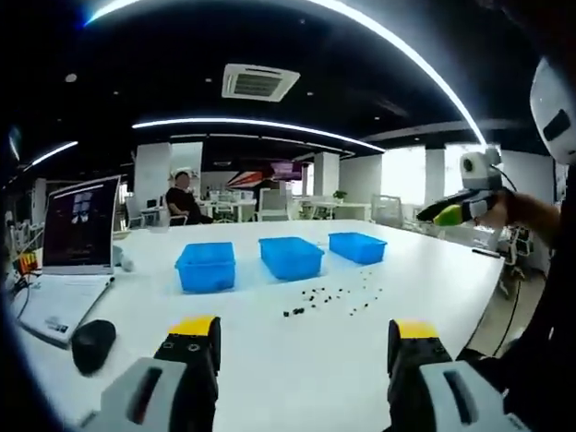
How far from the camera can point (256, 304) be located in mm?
297

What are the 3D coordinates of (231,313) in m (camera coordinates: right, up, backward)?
(-0.090, -0.149, -0.265)

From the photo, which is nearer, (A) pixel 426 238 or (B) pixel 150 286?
(B) pixel 150 286

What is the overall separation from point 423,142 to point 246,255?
17.039ft

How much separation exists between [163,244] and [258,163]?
16.141 ft

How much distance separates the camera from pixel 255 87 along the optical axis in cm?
224.8

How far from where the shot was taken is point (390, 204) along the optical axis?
226.6 centimetres

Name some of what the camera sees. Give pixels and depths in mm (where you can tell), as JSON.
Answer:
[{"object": "black mouse", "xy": [90, 344]}, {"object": "open laptop", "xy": [78, 229]}, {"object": "white table", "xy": [294, 372], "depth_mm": 156}]

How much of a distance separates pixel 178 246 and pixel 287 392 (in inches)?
24.44

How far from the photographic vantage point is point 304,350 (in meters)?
0.191

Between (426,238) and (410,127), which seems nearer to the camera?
(426,238)

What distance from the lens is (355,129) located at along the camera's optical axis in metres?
4.045

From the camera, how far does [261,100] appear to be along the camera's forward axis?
2.653 m

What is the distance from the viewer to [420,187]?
13.321 ft

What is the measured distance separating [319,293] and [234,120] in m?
3.885

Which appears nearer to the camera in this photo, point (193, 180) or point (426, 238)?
point (426, 238)

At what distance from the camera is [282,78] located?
2.027 m

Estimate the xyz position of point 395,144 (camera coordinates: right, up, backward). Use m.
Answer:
(2.842, 2.000, -4.413)
